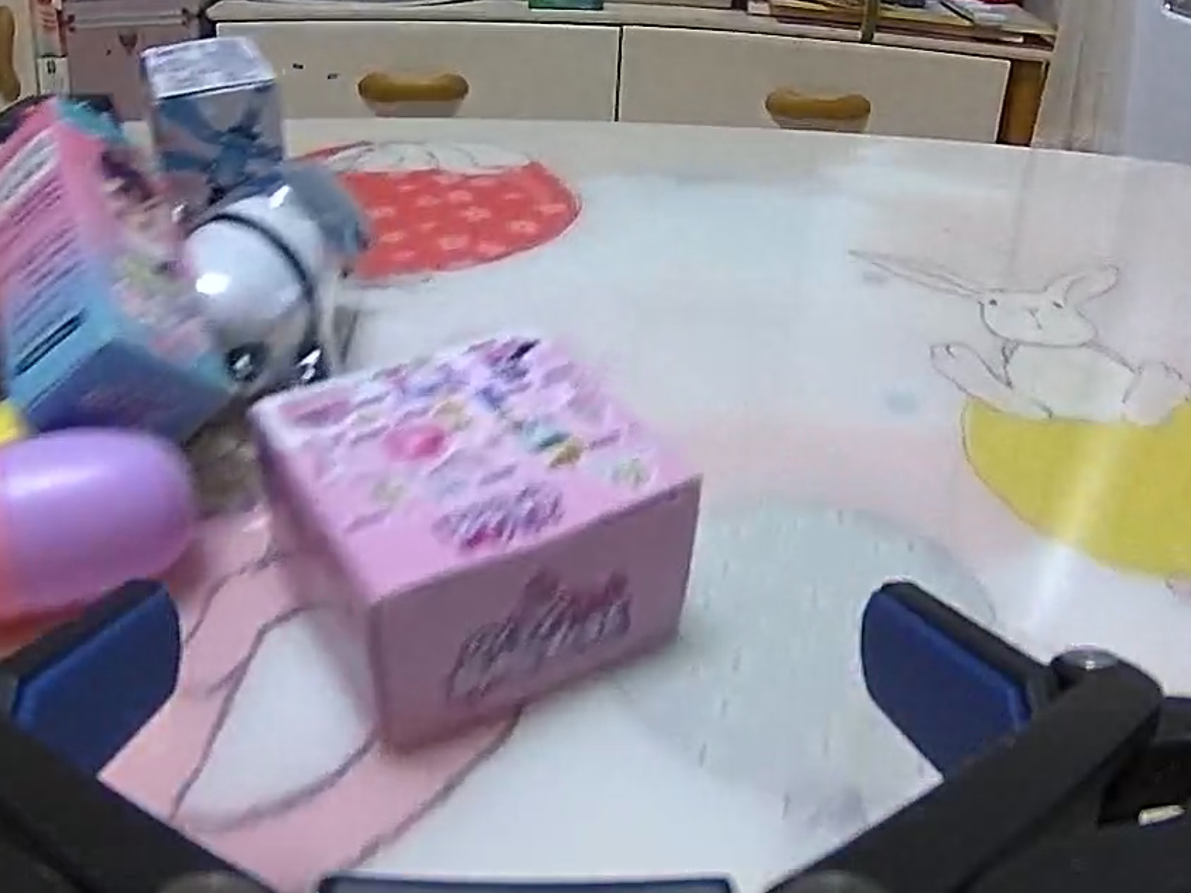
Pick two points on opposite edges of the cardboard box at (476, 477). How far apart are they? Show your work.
Real size ~ 7.4 cm
Endpoints: (431, 357), (555, 688)
Size in the image = sqrt((555 - 431)**2 + (688 - 357)**2) = 353 px
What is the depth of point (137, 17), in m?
1.20
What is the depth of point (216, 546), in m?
0.23
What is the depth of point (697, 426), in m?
0.28
